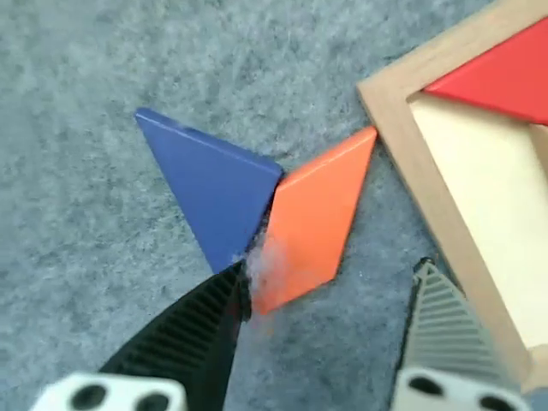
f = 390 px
Question: Tell me how far into the scene the carpet at (103, 77) sits, measured from the camera. (Unit: centimetres) Answer in a sentence.
Answer: The carpet at (103, 77) lies at roughly 11.8 cm from the camera.

Question: Tell me how far into the scene pixel (489, 66) sits, measured from the camera. (Unit: centimetres) Answer in a sentence.
Answer: Pixel (489, 66) lies at roughly 10.2 cm from the camera.

Question: Tell me how far into the scene pixel (351, 67) sits, measured from the camera. (Unit: centimetres) Answer in a sentence.
Answer: Pixel (351, 67) lies at roughly 11.3 cm from the camera.

Question: Tell me how far into the scene pixel (385, 56) sits, measured from the camera. (Unit: centimetres) Answer in a sentence.
Answer: Pixel (385, 56) lies at roughly 11.2 cm from the camera.

Question: Tell me how far into the scene pixel (320, 180) sits, measured from the camera. (Unit: centimetres) Answer in a sentence.
Answer: Pixel (320, 180) lies at roughly 11.6 cm from the camera.

